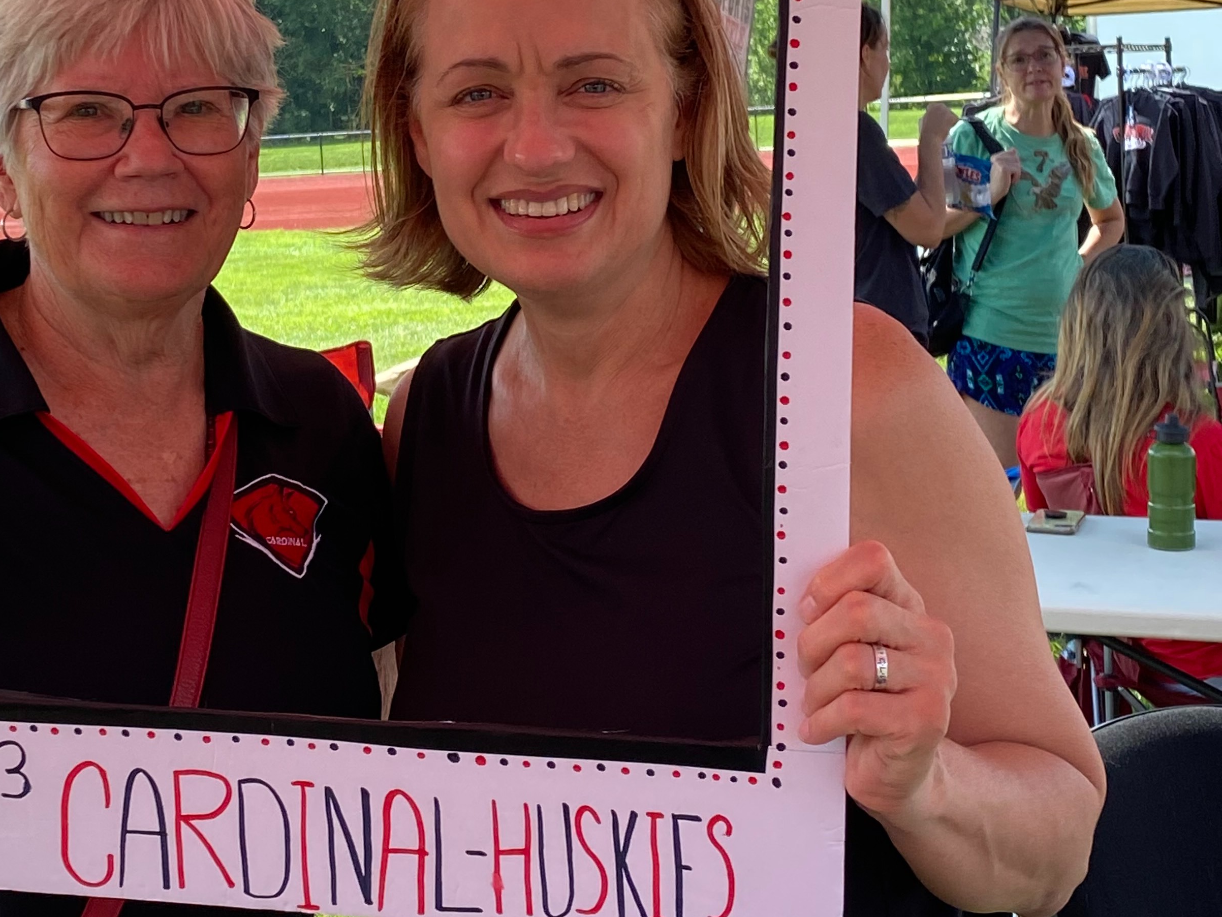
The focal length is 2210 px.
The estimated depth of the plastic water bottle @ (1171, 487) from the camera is 3.1 metres.
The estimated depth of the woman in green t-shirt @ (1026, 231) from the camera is 4.6 metres.
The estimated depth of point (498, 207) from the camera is 1.9 metres.
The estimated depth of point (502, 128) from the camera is 1.9 metres.
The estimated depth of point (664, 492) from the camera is 1.8 metres.
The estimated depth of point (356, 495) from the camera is 2.0 metres.
